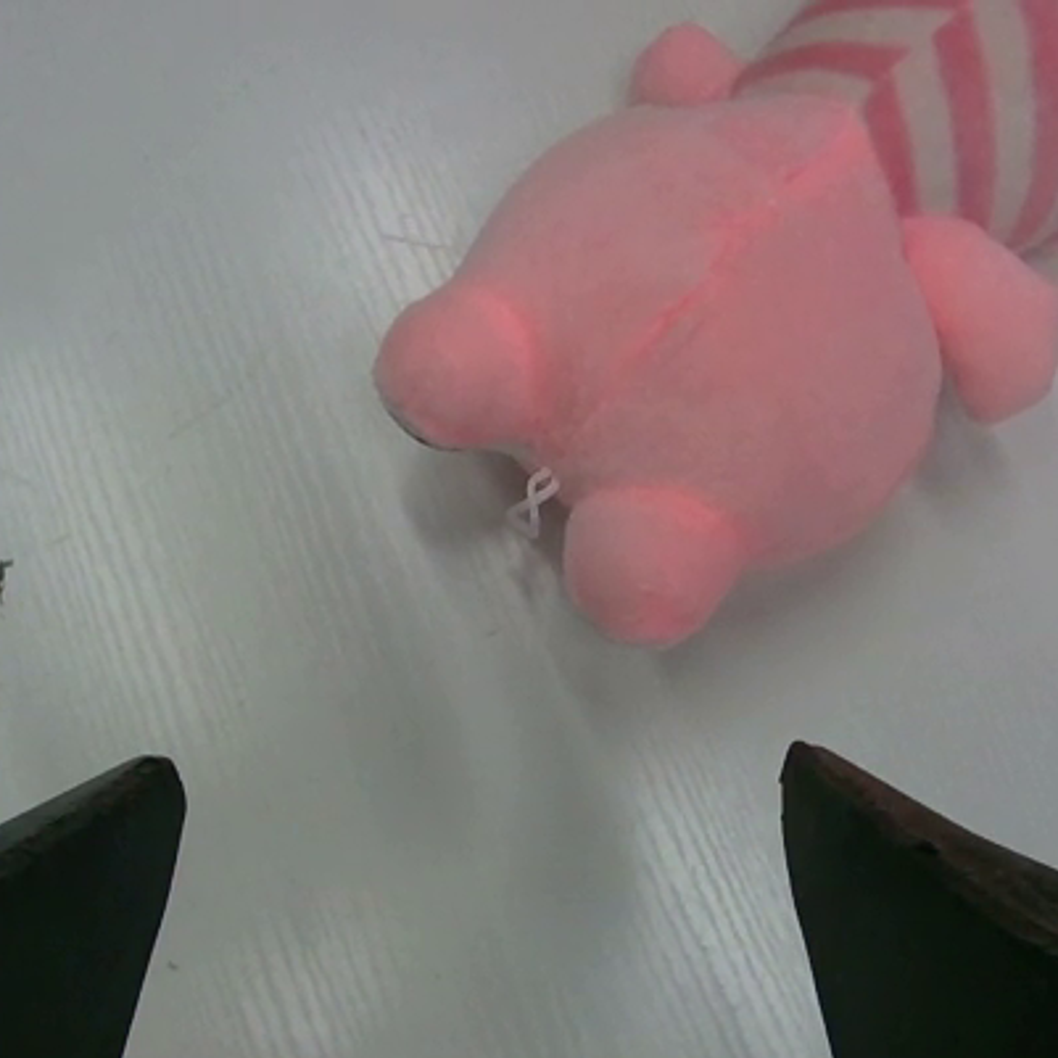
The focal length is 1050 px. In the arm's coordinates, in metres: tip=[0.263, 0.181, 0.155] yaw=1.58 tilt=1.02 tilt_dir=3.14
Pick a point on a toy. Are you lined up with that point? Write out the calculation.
Toy: pixel (711, 315)
Going straight down, the gripper lands at: (490, 787)
Gap right in the picture ≈ 0.048 m
Gap up in the picture ≈ 0.095 m
Picture right, in the arm's axes = (cos(yaw), sin(yaw)) = (cos(1.58), sin(1.58)) = (-0.009, 1.000)
Picture up, in the arm's axes = (-sin(yaw), cos(yaw)) = (-1.000, -0.009)
Move = gap right · picture right + gap up · picture up = 0.048 · (-0.009, 1.000) + 0.095 · (-1.000, -0.009) = (-0.095, 0.047) m
New position = tip + move = (0.263, 0.181) + (-0.095, 0.047) = (0.168, 0.228) m
Length of the move = √((-0.095)² + 0.047²) = 0.106 m
Lined up (within 0.02 m)? 0.106 ≥ 0.02, so no
